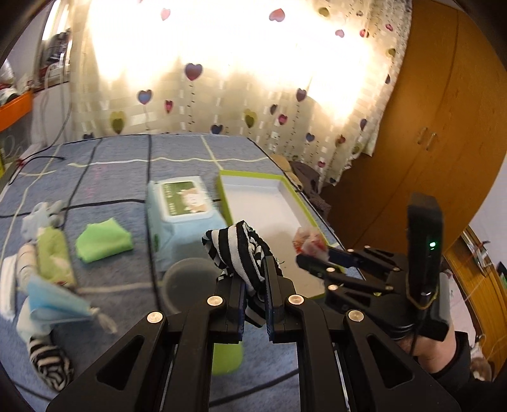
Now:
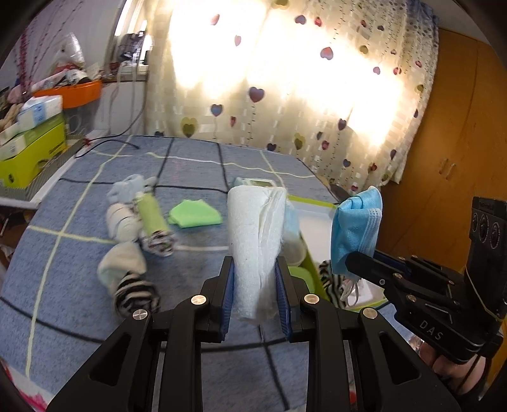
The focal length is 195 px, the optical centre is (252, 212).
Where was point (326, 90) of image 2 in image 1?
[278, 57]
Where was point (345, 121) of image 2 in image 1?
[305, 91]
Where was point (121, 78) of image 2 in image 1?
[49, 83]
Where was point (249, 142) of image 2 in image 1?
[191, 127]
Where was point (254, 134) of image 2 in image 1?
[195, 116]
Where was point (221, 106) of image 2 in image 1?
[150, 92]
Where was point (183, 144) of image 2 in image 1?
[110, 144]
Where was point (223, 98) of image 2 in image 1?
[154, 81]
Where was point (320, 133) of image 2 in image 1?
[274, 106]
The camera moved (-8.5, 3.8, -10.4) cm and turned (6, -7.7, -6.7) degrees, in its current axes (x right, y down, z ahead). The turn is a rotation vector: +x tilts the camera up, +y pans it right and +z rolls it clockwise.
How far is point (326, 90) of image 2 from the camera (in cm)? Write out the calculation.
In image 1: (278, 57)
Lens distortion: too large to triangulate
Depth: about 66.3 cm
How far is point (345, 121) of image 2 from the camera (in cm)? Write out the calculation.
In image 1: (305, 91)
Lens distortion: too large to triangulate
Depth: about 82.6 cm
